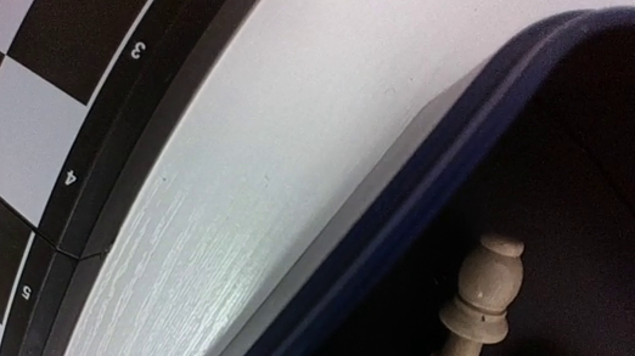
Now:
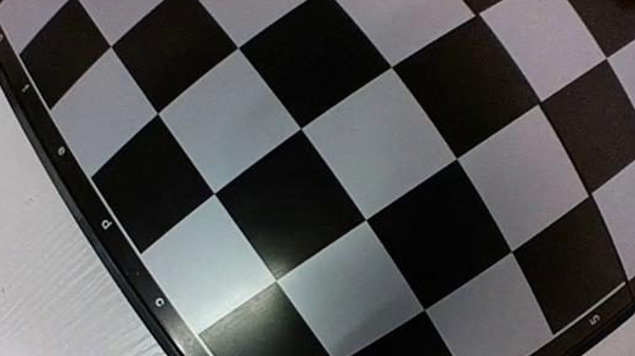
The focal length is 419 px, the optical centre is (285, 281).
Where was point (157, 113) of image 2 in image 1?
out of view
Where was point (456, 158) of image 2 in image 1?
out of view
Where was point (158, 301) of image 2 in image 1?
out of view
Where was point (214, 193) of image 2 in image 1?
out of view
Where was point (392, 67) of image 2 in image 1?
out of view
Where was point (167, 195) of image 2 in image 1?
out of view
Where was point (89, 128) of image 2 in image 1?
out of view
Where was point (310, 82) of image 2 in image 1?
out of view
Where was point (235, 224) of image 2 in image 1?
out of view
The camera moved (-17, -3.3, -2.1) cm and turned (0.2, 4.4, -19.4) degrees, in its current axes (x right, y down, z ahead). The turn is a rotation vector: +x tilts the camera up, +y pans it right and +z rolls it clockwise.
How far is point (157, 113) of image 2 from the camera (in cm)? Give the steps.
Same point in image 1: out of view, so can't triangulate
Depth by eye ≈ 11.7 cm
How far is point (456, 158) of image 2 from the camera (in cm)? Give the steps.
Same point in image 1: out of view, so can't triangulate
Depth by eye ≈ 10.7 cm
